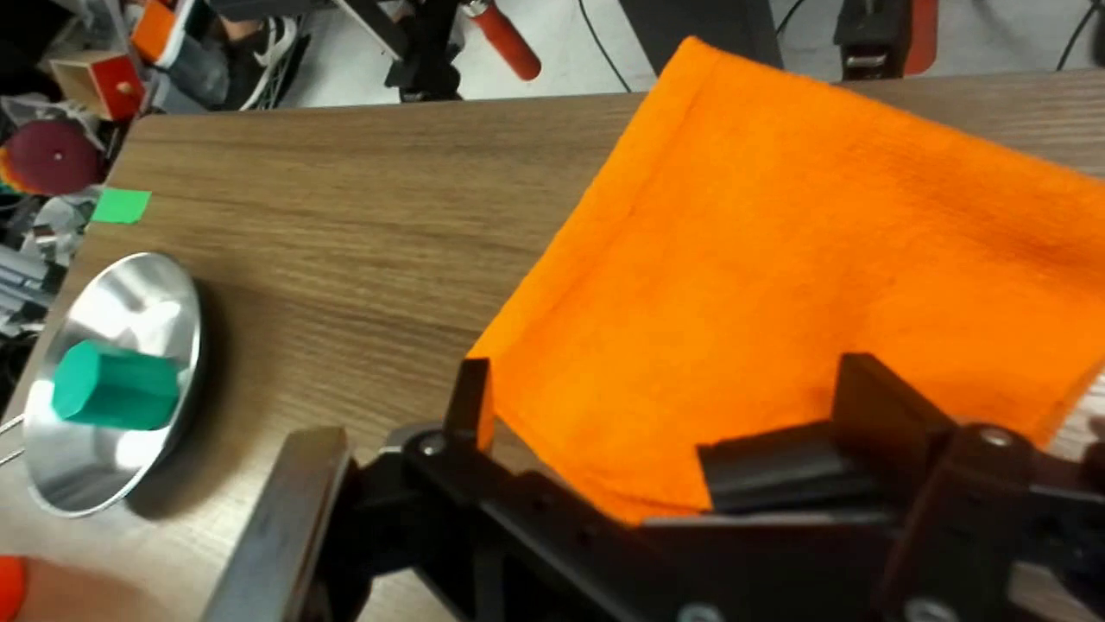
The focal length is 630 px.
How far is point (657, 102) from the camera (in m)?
0.243
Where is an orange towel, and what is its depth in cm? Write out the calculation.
Location: (799, 230)
Endpoints: (553, 240), (1061, 421)
Apparent size = √((1061 − 553)² + (421 − 240)²) = 539 px
Actual size ≈ 16.4 cm
Distance = focal length × actual size ÷ apparent size = 630 × 16.4 ÷ 539 = 19.2 cm
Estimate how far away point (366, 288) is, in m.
0.302
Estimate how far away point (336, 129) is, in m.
0.355
